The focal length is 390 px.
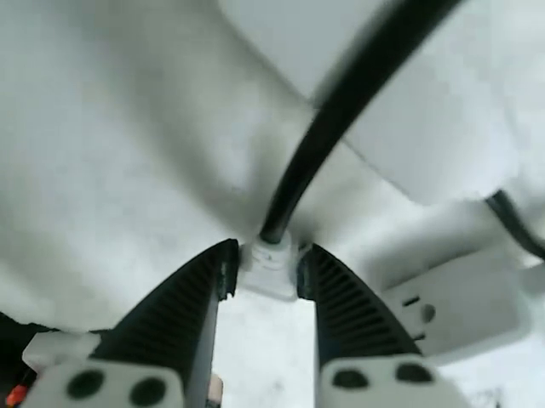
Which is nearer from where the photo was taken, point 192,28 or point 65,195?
point 192,28

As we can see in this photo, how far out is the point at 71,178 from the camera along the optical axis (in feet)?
0.420

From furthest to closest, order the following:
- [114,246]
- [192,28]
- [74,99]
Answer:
[114,246]
[74,99]
[192,28]

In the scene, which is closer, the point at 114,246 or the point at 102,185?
the point at 102,185

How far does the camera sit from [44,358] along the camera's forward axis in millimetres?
220

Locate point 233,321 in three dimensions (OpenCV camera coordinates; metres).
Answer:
(-0.015, 0.053, 0.168)

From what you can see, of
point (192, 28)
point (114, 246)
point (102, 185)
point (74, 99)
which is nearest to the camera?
point (192, 28)

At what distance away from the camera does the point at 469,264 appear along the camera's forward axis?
11.0cm

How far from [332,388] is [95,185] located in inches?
3.80

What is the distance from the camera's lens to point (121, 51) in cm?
9.2

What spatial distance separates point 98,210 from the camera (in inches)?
5.36

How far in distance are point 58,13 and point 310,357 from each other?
0.157 meters

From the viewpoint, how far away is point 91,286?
0.177 m

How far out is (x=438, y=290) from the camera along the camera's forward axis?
113 mm

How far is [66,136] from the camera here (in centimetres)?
11.5

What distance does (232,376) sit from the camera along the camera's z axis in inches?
8.21

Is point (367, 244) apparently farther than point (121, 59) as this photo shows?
Yes

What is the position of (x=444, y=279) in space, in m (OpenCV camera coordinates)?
(0.052, 0.024, 0.114)

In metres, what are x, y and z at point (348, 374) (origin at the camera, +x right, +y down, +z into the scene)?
(0.016, 0.035, 0.077)

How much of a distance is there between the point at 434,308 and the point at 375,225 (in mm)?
29

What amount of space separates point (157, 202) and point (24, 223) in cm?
6.6

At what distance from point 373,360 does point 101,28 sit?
94mm

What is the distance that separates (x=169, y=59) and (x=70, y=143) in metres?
0.048
